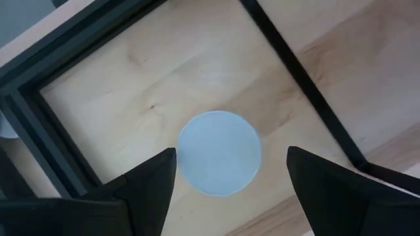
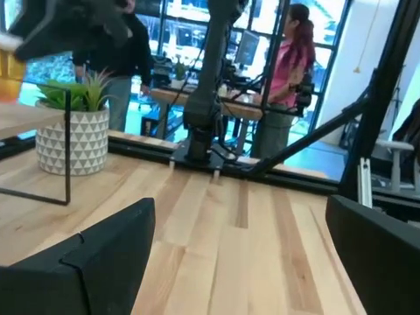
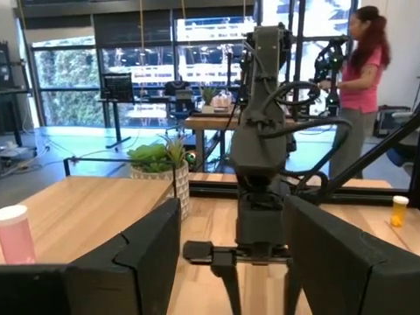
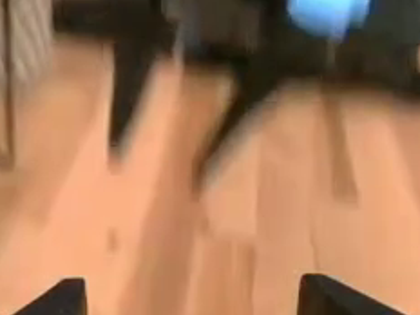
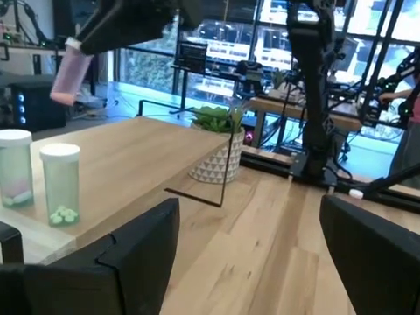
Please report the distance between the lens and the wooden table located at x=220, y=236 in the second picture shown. approximately 0.436 meters
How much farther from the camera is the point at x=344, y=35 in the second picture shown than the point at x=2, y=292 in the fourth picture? 3.407 meters
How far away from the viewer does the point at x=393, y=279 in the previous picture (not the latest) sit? approximately 0.440 meters
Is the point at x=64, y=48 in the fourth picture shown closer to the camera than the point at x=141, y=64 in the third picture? yes
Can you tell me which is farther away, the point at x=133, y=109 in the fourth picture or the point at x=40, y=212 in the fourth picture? the point at x=40, y=212 in the fourth picture
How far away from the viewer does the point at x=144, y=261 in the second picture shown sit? approximately 0.095 meters
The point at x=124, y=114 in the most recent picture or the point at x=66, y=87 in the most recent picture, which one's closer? the point at x=66, y=87 in the most recent picture
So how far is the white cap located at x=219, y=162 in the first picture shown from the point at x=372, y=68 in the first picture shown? approximately 0.152 meters
